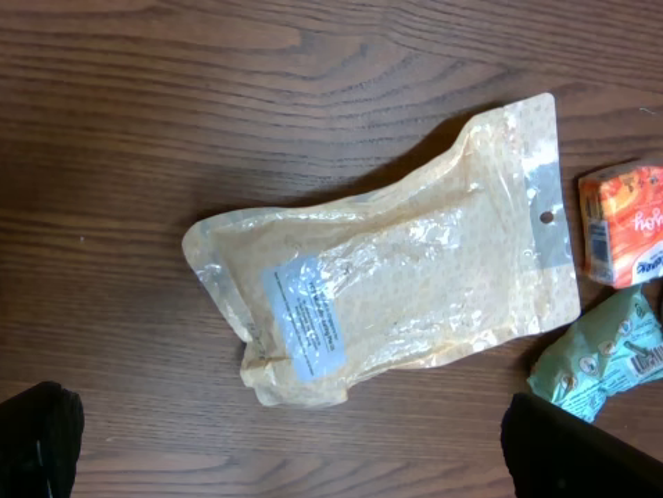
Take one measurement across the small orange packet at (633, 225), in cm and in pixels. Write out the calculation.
Physical size ≈ 7.6 cm
Endpoints: (629, 165), (638, 282)
Size in the image = √((638 − 629)² + (282 − 165)²) = 117 px
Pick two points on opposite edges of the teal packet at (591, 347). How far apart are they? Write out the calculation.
Physical size ≈ 5.9 cm
Endpoints: (576, 322), (618, 392)
Size in the image = √((618 − 576)² + (392 − 322)²) = 82 px
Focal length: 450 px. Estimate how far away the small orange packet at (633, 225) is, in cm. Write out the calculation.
Depth = focal length × physical size ÷ size in the image = 450 × 7.6 ÷ 117 = 29.2 cm
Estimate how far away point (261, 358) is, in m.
0.279
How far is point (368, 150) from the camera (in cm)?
27.9
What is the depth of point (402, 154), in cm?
28.2
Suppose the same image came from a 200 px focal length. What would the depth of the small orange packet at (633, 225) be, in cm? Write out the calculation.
Depth = focal length × physical size ÷ size in the image = 200 × 7.6 ÷ 117 = 13.0 cm
